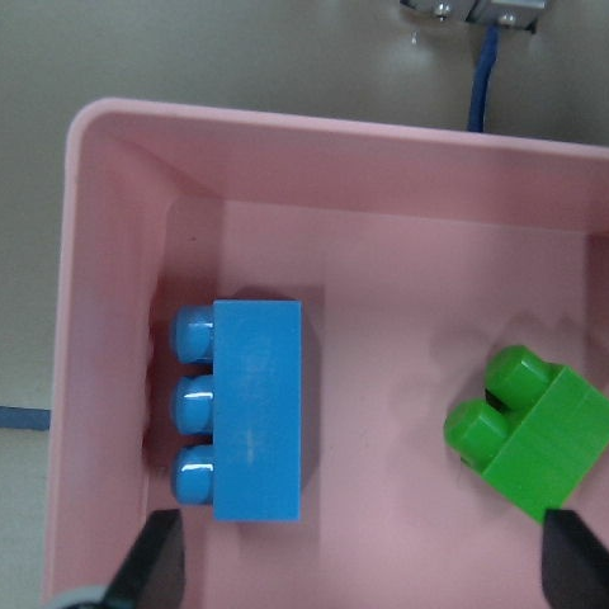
Input: How much does the wrist need to advance for the fingertips to be even with the blue block? Report lengths in meters. A rough figure will do.
Output: 0.10
Input: Does the blue block appear on the left or right relative to the tool tip?
Output: left
